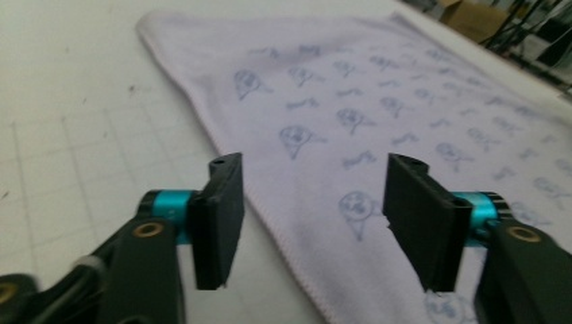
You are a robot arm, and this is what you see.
How far back from the lens is point [516, 43]? No need to be exact.
Answer:
2627 mm or so.
What's the depth to point [398, 118]? No need to be exact.
Answer:
Point [398, 118] sits about 240 mm away.
Give me the range from the camera to point [476, 197]. No need to be exact.
Answer:
About 77 mm.
From this vantage point, how far off is point [520, 128]? No need to be exact.
Answer:
286 mm, roughly.
Is point [109, 182] or point [169, 207] the nearer one?
Answer:
That would be point [169, 207].
